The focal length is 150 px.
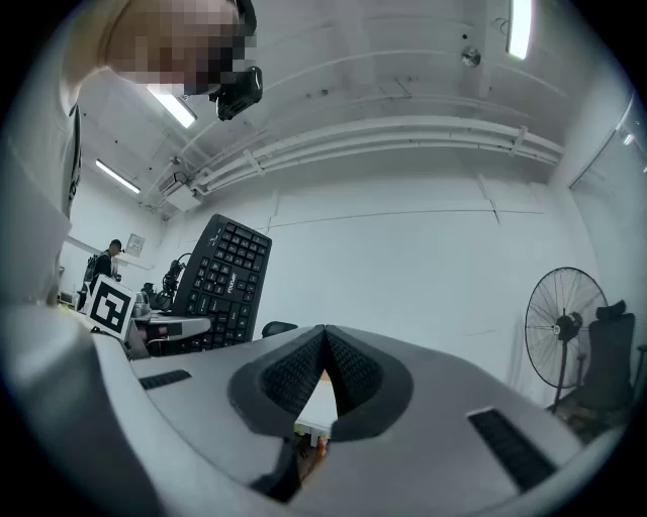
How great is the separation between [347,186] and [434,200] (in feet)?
1.05

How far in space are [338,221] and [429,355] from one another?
1.789ft

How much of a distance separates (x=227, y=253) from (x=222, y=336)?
150 millimetres

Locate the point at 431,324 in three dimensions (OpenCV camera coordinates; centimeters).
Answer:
(29.7, 19.2, 35.3)

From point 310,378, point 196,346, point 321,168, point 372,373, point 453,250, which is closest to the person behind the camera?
point 372,373

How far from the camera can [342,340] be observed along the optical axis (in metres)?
0.09

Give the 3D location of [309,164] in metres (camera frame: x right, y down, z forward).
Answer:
(-0.075, -0.473, 0.715)

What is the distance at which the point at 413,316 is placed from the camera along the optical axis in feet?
1.27

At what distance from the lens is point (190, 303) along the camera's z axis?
202 millimetres

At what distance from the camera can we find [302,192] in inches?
27.94

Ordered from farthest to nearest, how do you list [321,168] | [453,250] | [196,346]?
[321,168], [453,250], [196,346]

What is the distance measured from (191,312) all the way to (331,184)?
0.63 meters

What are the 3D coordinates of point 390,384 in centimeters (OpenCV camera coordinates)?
(2.5, 4.8, 4.4)

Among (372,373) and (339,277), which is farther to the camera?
(339,277)

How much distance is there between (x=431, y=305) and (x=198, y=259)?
21.79 inches

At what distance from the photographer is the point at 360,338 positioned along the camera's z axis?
0.275 ft

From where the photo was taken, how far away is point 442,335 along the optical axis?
1.080 ft

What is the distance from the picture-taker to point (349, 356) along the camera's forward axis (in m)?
0.08

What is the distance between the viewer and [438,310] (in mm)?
349

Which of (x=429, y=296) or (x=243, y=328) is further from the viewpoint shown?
(x=429, y=296)

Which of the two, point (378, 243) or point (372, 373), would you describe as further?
point (378, 243)

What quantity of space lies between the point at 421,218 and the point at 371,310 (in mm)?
325

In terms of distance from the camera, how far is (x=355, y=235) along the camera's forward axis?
52.6cm
